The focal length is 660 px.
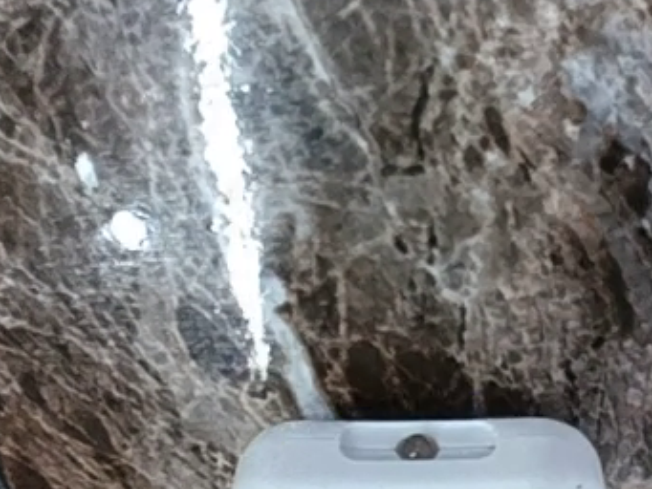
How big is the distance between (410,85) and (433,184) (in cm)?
1.4

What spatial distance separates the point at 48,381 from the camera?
0.356 ft

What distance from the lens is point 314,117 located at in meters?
0.085

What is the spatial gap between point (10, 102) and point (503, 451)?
0.085 meters

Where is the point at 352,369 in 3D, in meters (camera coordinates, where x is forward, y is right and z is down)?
(0.098, 0.004, 0.019)

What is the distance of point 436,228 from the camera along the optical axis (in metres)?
0.088

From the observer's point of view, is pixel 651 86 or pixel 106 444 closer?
pixel 651 86

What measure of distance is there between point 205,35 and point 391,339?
5.0 centimetres

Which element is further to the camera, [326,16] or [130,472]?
[130,472]

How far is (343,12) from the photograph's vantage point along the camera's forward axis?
0.259 feet

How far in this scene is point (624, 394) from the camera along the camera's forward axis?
0.093 m

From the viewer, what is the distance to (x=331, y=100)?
0.273 feet

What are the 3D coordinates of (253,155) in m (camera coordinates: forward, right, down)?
(0.088, -0.010, -0.012)

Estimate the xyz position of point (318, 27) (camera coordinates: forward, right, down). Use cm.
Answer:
(8.0, -0.1, -2.7)

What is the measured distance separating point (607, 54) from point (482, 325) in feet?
0.137

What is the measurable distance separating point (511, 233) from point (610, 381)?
0.030 metres

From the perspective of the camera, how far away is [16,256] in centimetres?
10.0

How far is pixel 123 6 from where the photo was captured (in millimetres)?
83

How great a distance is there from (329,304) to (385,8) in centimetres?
4.2

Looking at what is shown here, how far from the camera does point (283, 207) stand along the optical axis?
90mm
